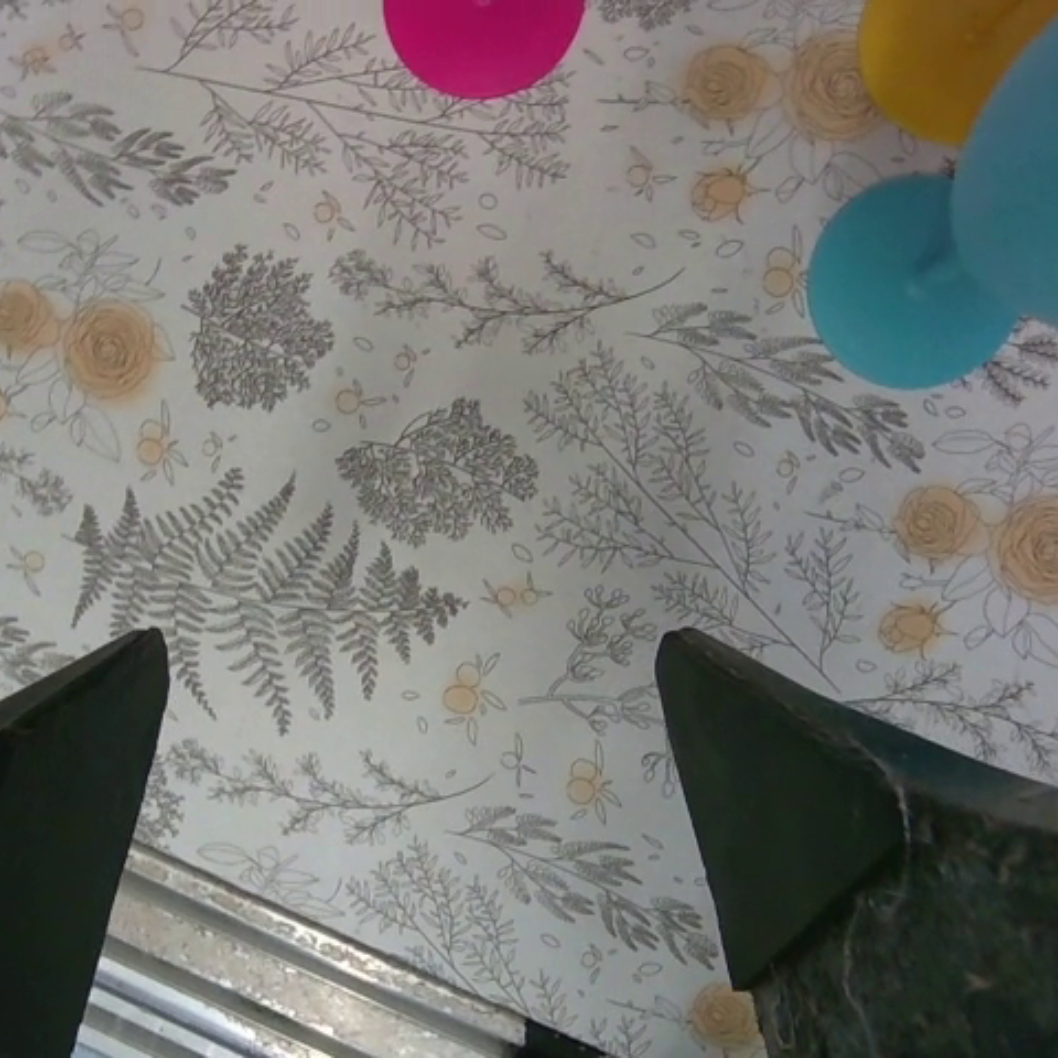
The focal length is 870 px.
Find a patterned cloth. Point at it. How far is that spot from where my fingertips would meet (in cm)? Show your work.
Where the fingertips would meet: at (413, 647), depth ≈ 14.9 cm
Patterned cloth: at (124, 314), depth ≈ 33.8 cm
Forward = object depth - fingertip depth = 33.8 - 14.9 = 18.9 cm
Right of the fingertips ≈ -11.5 cm
Down from the fingertips ≈ -10.7 cm
Straight-line distance = √(forward² + right² + down²) = √(18.9² + (-11.5)² + (-10.7)²) = 24.6 cm
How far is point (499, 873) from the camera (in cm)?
33.6
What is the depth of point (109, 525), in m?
0.344
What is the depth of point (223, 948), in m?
0.350
